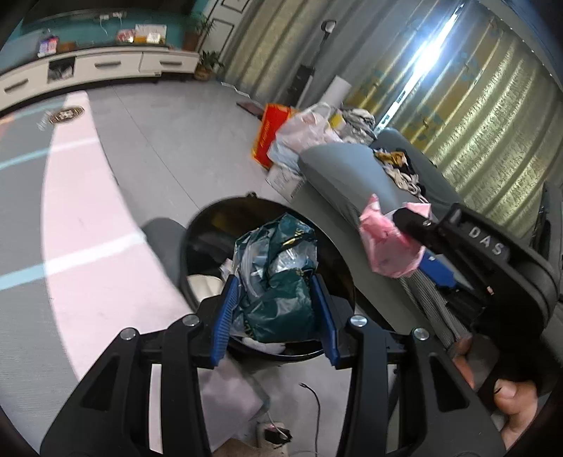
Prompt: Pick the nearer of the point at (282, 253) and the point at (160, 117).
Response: The point at (282, 253)

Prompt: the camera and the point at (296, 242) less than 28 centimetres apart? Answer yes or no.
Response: Yes

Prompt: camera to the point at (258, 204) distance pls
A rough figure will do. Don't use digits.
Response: Twenty-nine centimetres

